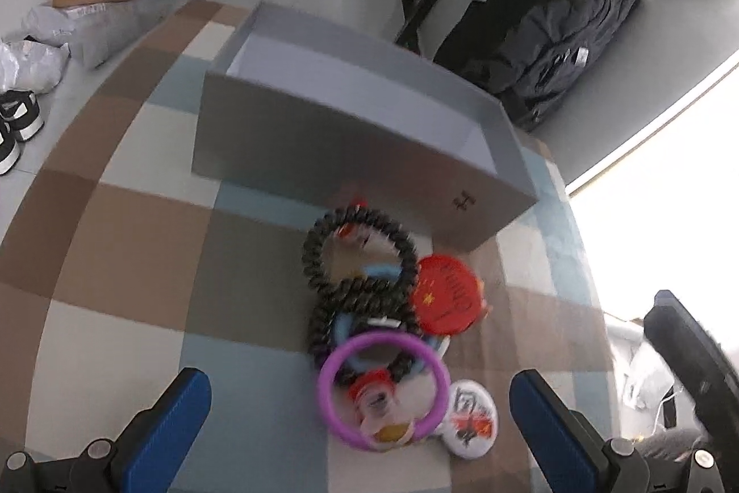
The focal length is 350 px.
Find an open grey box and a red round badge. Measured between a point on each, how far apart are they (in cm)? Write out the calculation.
Open grey box: pixel (337, 144), depth ~ 14.4 cm
Red round badge: pixel (445, 297), depth ~ 16.6 cm
Gap across the image ~ 8.5 cm
Depth gap = 16.6 - 14.4 = 2.2 cm
Straight-line distance = sqrt(gap across the image**2 + depth gap**2) = sqrt(8.5**2 + 2.2**2) = 8.8 cm
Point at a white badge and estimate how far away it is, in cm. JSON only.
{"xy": [470, 425], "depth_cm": 15.8}
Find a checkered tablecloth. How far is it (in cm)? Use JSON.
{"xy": [132, 252], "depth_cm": 12.8}
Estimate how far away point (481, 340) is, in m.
0.19
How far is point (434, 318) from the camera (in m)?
0.16
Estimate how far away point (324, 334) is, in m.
0.15
